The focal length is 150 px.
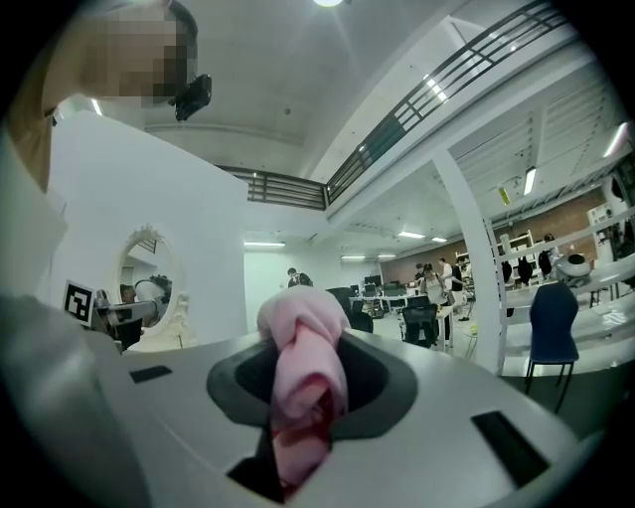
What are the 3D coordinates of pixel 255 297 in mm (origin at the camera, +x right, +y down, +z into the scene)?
(-1491, 1060, 3422)

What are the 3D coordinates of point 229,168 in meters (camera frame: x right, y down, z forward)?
(-1.917, -1.858, 2.738)

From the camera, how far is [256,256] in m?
3.697

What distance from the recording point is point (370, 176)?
2.107 metres

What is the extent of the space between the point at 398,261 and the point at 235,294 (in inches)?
317.12

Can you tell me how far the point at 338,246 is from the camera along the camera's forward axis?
16.562 ft

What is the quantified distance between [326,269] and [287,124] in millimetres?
4783

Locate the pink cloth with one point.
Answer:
(301, 344)

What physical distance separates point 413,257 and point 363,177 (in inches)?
241.42

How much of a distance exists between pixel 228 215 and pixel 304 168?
4.838 metres

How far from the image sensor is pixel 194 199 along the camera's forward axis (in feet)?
2.995

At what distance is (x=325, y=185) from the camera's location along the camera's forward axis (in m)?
3.782

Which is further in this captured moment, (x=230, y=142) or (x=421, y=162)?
(x=230, y=142)

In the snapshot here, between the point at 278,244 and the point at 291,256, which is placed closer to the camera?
the point at 278,244

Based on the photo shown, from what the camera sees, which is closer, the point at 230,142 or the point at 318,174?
the point at 230,142

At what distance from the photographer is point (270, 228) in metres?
3.049

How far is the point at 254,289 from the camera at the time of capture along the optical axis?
3465 mm

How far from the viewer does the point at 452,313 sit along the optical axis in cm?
211.4
